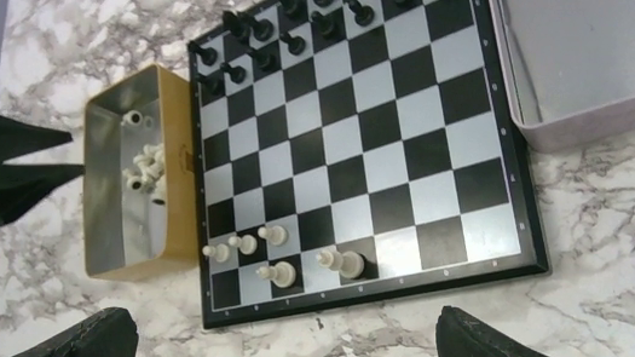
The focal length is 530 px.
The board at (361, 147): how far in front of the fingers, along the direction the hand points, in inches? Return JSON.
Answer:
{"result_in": 9.1}
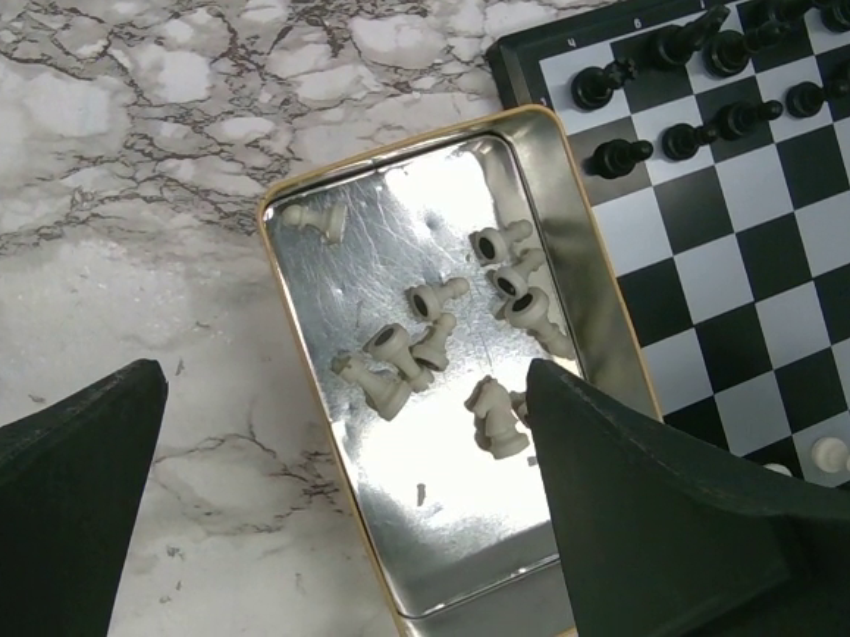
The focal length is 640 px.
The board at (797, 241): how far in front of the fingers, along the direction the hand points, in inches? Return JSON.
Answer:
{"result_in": 4.6}
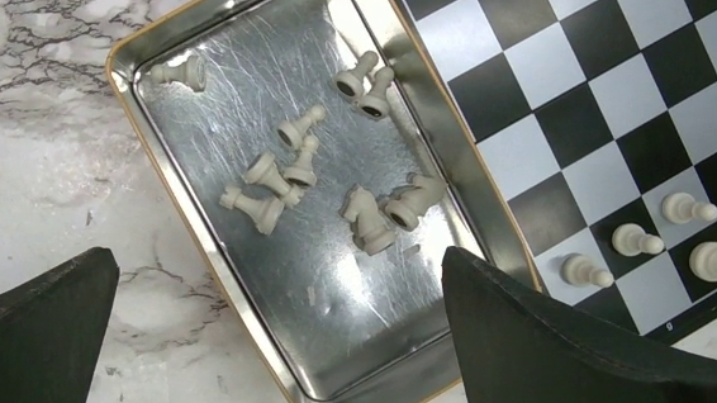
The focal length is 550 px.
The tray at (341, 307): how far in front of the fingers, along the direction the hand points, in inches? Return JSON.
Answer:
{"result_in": 1.9}
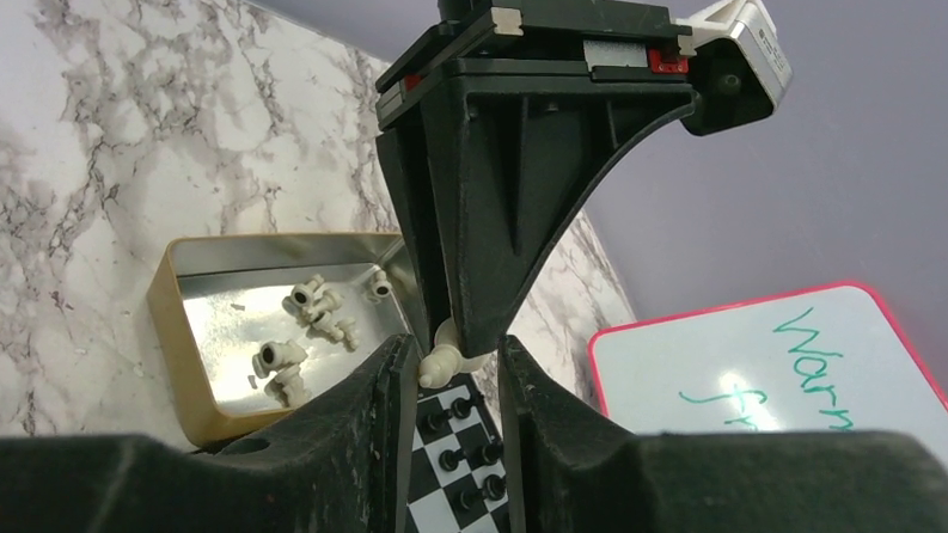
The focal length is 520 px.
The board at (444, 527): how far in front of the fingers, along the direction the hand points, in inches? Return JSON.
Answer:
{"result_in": 0.6}
